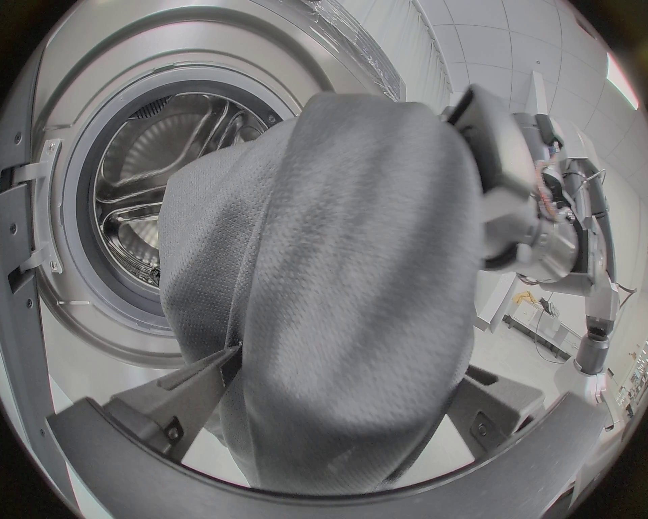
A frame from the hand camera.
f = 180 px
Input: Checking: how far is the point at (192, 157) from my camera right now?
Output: 30.6 cm
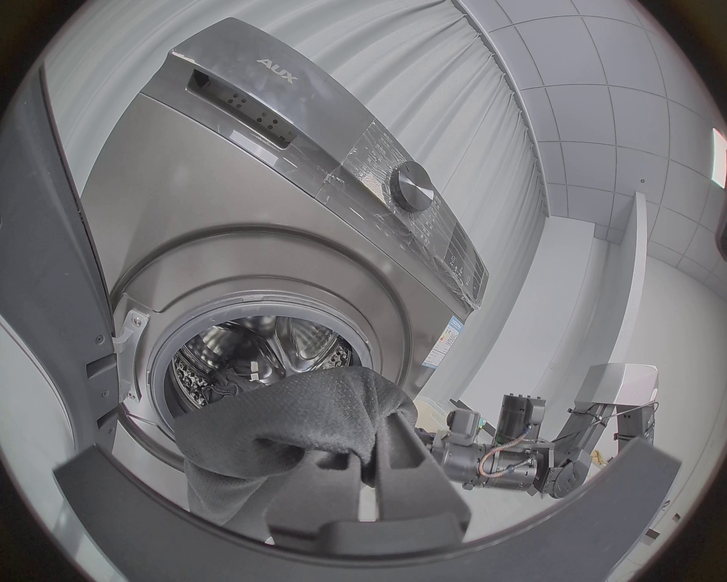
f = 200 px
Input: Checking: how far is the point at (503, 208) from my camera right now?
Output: 129.3 cm
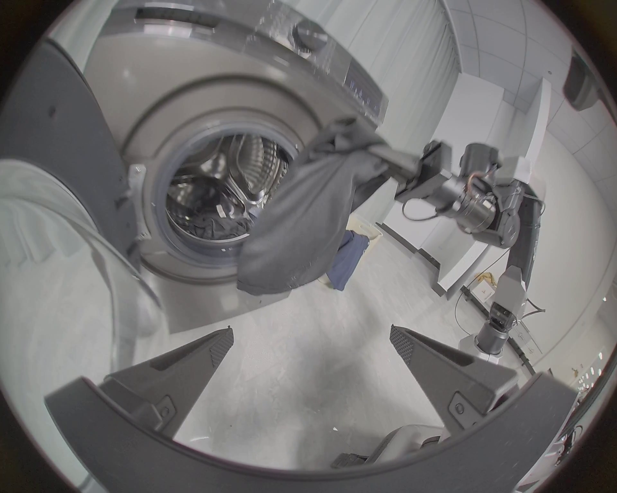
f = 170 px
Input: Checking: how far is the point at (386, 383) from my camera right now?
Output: 54.8 cm
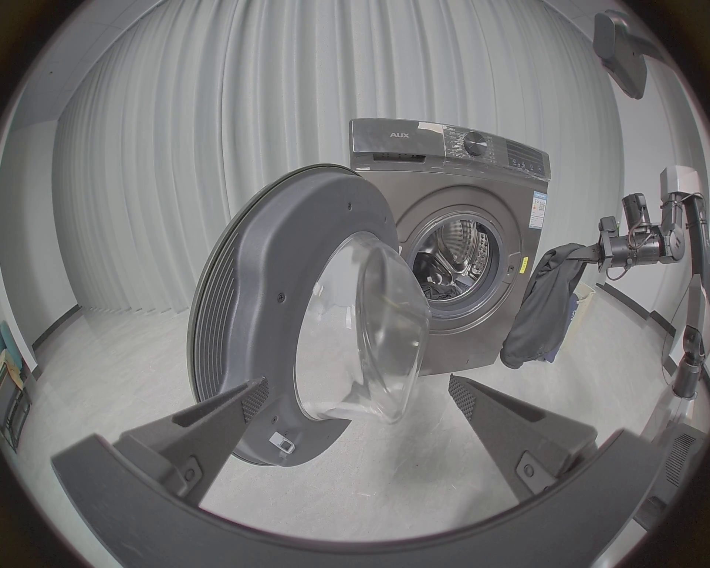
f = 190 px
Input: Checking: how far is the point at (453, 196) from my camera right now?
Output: 42.2 cm
